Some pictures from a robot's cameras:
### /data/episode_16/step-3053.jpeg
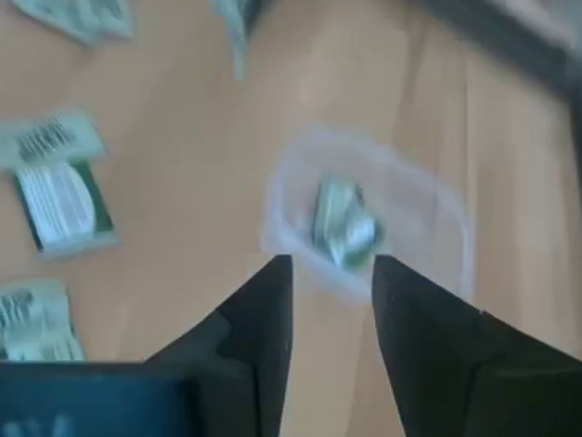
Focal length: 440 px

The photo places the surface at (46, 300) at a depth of 21.9 centimeters.
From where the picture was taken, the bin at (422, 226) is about 35.4 centimeters away.
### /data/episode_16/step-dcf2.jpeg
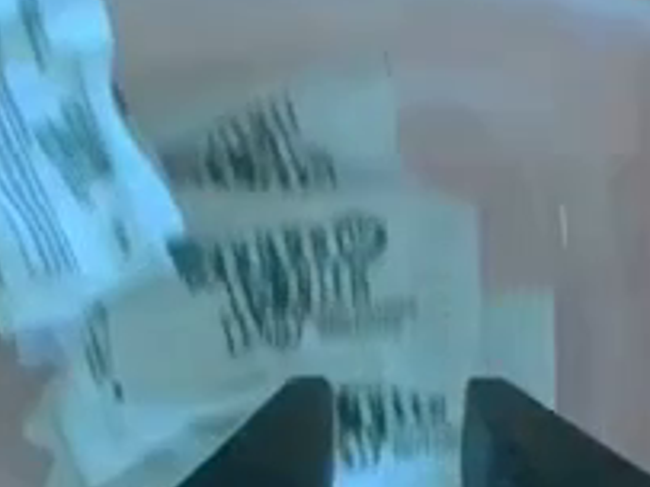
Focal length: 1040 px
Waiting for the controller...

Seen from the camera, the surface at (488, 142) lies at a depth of 20.0 centimeters.
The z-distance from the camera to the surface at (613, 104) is 20.8 centimeters.
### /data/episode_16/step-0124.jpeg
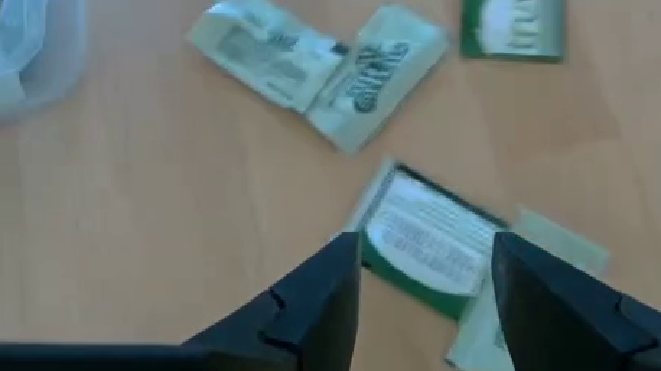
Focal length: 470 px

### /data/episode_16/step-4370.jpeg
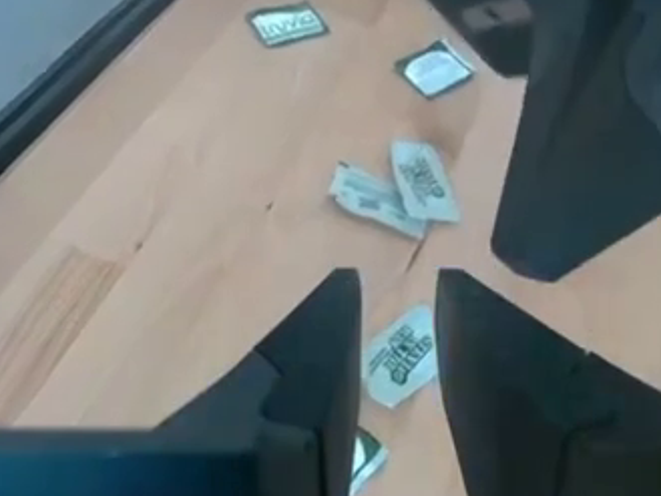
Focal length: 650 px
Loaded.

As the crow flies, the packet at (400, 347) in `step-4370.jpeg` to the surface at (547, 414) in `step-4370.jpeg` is 27.3 centimeters.
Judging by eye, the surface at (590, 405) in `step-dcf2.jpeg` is 20.2 centimeters from the camera.
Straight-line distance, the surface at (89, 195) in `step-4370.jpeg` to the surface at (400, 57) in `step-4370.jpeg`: 23.9 centimeters.
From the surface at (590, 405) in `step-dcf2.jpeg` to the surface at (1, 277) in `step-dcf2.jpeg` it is 11.4 centimeters.
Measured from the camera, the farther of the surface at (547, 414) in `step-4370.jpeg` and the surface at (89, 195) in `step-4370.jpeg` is the surface at (89, 195) in `step-4370.jpeg`.
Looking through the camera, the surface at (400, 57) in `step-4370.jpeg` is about 46.8 centimeters away.
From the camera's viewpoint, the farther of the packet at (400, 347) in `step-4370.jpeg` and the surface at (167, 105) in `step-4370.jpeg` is the surface at (167, 105) in `step-4370.jpeg`.
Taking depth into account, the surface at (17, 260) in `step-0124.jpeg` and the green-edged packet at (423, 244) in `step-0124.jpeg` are 15.8 centimeters apart.
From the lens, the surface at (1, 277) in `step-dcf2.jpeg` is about 15.1 centimeters away.
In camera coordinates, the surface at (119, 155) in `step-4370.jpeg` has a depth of 38.3 centimeters.
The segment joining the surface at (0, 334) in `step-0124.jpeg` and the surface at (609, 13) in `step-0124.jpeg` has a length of 26.7 centimeters.
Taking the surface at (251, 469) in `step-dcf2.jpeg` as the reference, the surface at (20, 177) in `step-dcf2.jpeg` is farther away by 6.6 centimeters.
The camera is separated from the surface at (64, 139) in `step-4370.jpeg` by 38.4 centimeters.
